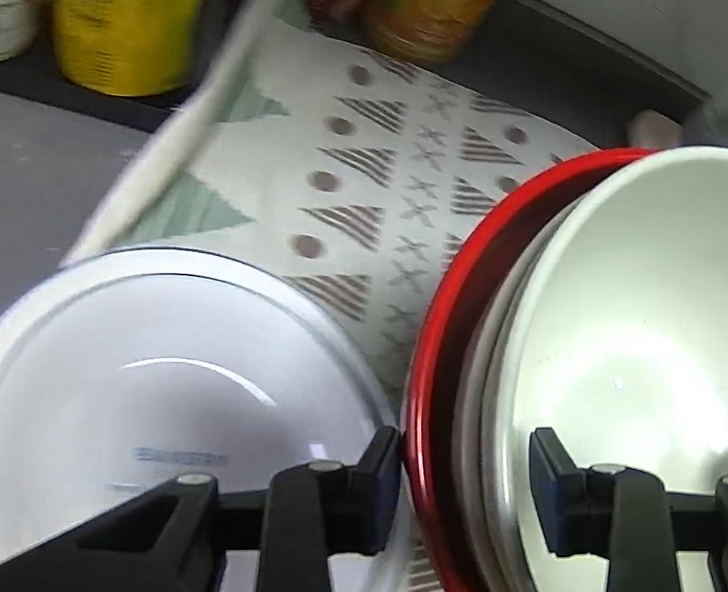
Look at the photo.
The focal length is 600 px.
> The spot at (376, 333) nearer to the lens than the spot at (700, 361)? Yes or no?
no
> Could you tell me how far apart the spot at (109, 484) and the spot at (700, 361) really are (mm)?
~258 millimeters
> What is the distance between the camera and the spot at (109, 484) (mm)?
~256 millimeters
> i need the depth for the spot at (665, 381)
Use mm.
~192 millimeters
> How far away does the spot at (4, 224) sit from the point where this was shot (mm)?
~291 millimeters
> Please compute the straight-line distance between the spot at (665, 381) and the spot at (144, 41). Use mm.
~291 millimeters
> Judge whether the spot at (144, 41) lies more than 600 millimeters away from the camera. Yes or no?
no
